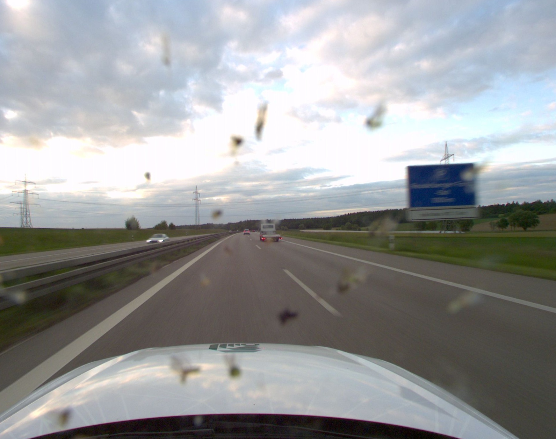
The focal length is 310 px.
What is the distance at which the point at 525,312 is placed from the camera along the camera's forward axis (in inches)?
240

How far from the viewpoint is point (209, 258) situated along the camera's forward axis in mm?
16272

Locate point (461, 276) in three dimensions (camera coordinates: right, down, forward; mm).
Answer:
(5364, 1703, 10239)

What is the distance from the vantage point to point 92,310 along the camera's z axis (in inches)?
210

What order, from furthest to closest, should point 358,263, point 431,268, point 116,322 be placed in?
point 358,263 > point 431,268 > point 116,322

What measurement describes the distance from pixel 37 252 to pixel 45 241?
10435mm

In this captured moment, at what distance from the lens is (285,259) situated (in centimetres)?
1542

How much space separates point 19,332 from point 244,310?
3612mm

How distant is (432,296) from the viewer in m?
7.33

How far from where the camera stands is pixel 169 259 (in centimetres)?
1499

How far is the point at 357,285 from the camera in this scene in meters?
8.52

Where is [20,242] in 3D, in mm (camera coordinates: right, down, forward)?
(-26752, 2344, 28195)

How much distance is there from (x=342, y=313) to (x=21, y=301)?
5395 mm

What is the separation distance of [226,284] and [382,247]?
17.7 meters

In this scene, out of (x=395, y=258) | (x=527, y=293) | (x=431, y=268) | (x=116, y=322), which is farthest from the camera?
(x=395, y=258)

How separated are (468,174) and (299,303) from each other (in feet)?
57.6

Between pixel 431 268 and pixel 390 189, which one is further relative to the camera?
pixel 390 189

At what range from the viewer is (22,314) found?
16.1 ft

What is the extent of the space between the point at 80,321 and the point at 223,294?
124 inches

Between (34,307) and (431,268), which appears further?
(431,268)

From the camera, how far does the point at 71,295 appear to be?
6.37 metres

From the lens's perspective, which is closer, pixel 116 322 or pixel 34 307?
pixel 116 322

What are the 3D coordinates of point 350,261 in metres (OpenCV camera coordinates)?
(3.06, 1.88, 14.40)
